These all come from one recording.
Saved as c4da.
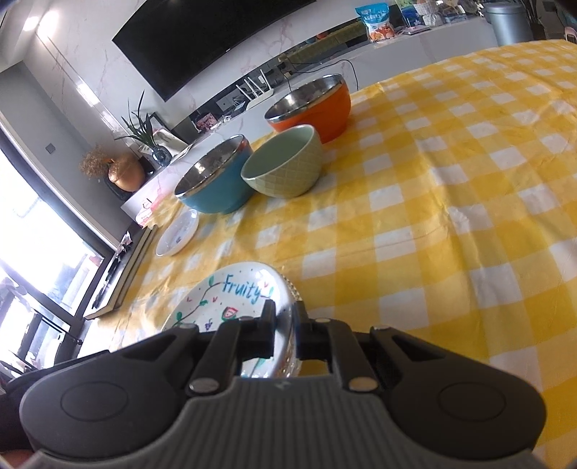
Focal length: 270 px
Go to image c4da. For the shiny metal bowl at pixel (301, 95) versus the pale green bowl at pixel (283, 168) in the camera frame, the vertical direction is up.
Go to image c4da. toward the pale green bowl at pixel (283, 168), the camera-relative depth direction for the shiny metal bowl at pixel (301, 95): closer
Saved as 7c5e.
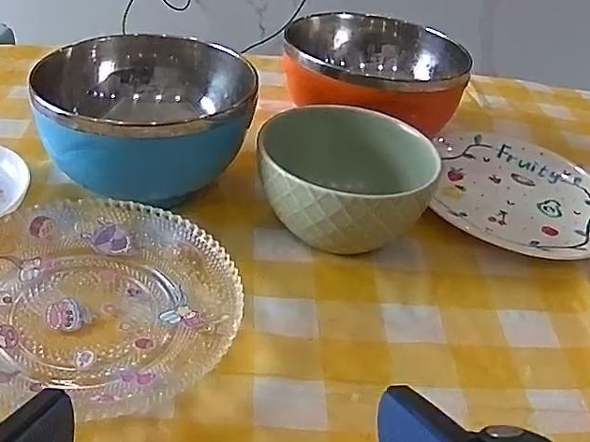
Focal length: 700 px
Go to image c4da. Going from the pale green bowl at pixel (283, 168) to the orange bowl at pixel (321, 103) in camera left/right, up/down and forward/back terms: 46 mm to the right, 100 mm up and 44 mm forward.
